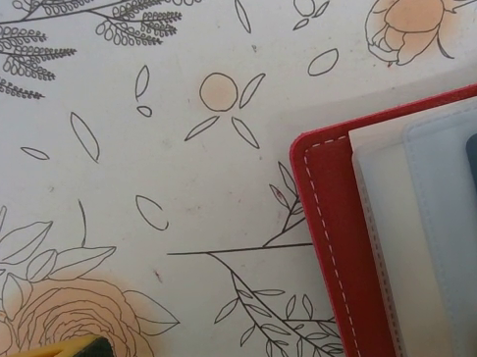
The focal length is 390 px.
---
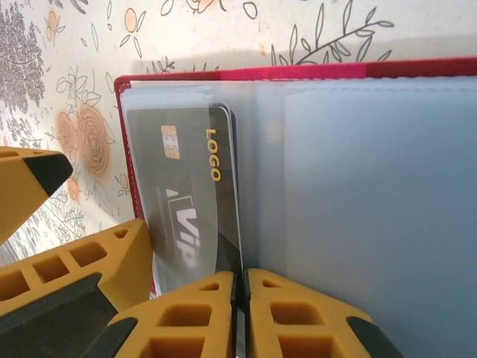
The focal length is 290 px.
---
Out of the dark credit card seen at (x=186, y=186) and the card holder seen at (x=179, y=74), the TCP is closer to the dark credit card.
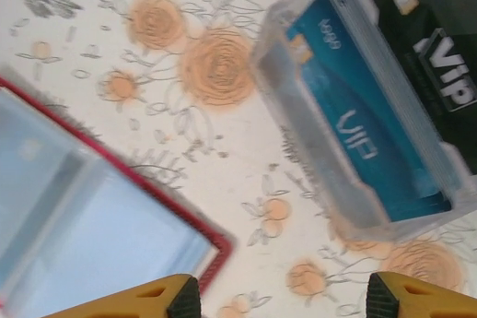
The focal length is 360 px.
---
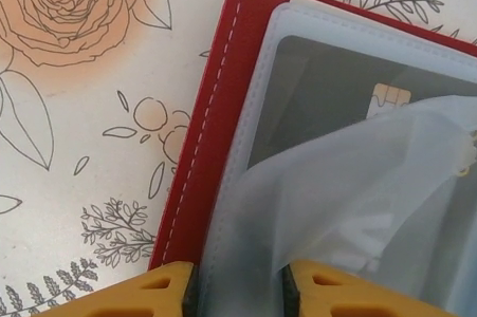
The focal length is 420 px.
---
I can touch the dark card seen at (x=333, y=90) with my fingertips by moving 2.1 cm right, 3.8 cm up and 2.1 cm forward.
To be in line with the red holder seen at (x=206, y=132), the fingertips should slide 0.8 cm left.
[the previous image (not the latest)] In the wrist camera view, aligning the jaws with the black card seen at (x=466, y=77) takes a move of 6.6 cm right and 4.1 cm up.
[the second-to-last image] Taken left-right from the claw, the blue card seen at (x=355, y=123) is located 2.8 cm right.
